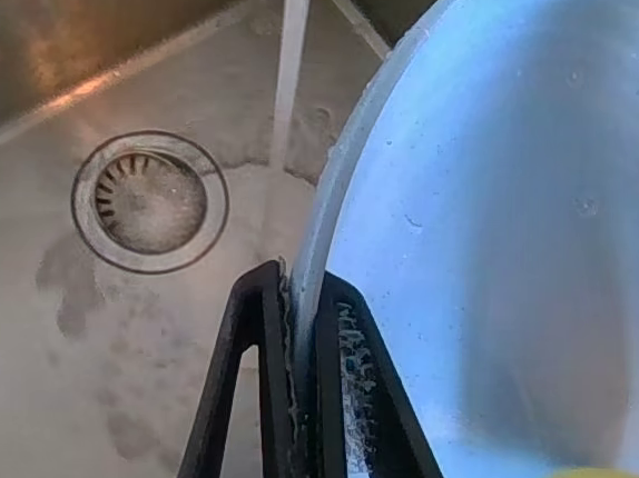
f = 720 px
Estimate the drain seen at (148,191)'s real width, not how big it looks in the image.
a) 11.6 centimetres
b) 23.8 centimetres
a) 11.6 centimetres
Along the viewing direction, how far away is the drain seen at (148,191)?
a) 54.6 centimetres
b) 25.2 centimetres
a) 54.6 centimetres
